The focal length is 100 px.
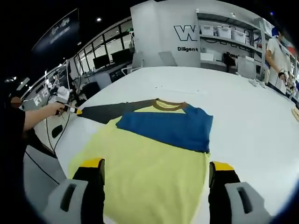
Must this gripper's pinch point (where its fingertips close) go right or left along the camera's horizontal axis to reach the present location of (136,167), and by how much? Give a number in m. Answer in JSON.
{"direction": "left", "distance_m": 0.055}

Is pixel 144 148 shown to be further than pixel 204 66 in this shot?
No

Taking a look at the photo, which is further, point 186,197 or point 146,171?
point 146,171

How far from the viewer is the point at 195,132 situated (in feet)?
0.83

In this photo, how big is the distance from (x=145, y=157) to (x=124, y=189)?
95 mm

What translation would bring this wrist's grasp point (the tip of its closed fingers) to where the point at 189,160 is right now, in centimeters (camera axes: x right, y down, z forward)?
(6.9, 4.5, 7.4)

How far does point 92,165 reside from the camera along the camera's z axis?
7.6 centimetres

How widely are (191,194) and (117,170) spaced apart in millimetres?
175

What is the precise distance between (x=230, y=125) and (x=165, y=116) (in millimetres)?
228

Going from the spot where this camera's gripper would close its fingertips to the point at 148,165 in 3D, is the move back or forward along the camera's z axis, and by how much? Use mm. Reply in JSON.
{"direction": "forward", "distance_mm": 78}

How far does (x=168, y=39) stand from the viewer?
6.459 feet

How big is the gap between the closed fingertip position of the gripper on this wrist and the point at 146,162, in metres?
0.10

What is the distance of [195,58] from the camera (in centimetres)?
204.2

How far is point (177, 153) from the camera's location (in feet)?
0.72

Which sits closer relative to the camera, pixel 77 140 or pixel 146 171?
pixel 146 171

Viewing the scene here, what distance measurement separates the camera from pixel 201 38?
1648 millimetres

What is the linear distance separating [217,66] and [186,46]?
0.98 meters

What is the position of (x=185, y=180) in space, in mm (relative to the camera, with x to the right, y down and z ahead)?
(64, 132, 167)

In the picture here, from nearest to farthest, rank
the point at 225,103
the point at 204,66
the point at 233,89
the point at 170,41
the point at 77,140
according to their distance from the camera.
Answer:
the point at 77,140, the point at 225,103, the point at 233,89, the point at 204,66, the point at 170,41

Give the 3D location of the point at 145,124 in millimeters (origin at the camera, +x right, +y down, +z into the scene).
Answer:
(-31, 23, 308)

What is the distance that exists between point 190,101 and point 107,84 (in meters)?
2.24

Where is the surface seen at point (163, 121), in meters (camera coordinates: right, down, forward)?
(0.026, 0.016, 0.305)

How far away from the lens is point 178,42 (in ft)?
6.36

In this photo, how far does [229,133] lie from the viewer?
0.760ft

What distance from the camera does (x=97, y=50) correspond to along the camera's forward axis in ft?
10.79

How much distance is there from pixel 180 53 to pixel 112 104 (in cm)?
246.8

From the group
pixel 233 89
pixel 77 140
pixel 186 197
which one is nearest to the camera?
pixel 186 197
